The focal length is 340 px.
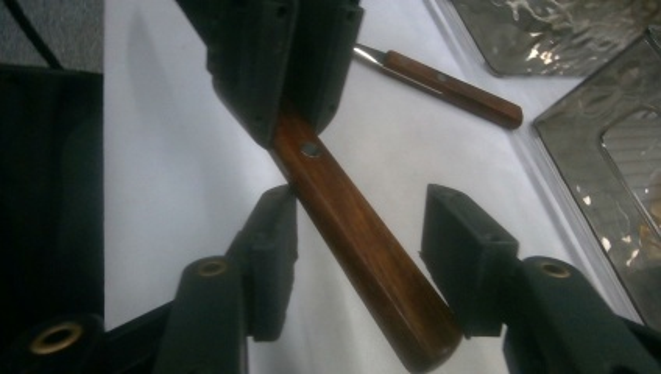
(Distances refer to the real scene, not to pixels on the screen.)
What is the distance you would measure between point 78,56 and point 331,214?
103.7 centimetres

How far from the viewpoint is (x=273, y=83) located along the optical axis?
84 mm

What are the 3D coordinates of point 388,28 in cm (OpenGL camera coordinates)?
(4.1, 10.9, -23.3)

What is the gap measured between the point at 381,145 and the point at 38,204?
18.0cm

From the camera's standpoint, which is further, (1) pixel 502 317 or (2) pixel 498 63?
(2) pixel 498 63

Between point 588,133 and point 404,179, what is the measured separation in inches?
4.59

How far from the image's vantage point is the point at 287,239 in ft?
0.263

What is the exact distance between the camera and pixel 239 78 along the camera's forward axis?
88 millimetres

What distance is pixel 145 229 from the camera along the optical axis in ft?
0.423

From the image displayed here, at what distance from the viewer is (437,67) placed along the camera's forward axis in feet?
0.755

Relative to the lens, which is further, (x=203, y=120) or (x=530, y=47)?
(x=530, y=47)

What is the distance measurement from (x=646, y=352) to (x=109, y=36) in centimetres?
21.3

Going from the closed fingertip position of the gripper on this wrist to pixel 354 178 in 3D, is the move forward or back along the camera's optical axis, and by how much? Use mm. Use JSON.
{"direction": "forward", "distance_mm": 56}

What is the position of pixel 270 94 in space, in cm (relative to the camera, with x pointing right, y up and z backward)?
(-1.5, 2.4, -8.6)

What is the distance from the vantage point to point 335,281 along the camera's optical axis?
14.2cm

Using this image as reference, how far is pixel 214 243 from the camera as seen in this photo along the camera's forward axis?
134 mm

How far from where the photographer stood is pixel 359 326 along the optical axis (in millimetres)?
137

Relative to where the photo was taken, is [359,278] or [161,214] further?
[161,214]

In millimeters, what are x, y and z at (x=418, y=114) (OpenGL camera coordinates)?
(53, 44, -203)

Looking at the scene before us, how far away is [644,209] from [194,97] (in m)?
0.235

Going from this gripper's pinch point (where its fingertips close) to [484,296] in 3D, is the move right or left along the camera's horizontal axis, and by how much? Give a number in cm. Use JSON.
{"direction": "right", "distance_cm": 2.2}

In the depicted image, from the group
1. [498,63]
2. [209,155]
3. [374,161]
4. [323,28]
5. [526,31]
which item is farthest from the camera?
[498,63]

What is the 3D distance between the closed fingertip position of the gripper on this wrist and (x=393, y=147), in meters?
0.083

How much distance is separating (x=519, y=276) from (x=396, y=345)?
0.032 meters

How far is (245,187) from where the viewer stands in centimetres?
14.9

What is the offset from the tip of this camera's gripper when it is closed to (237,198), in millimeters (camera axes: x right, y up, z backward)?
(-48, 2, -33)

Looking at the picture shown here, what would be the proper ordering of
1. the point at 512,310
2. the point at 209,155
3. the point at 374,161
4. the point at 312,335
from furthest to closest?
1. the point at 374,161
2. the point at 209,155
3. the point at 312,335
4. the point at 512,310
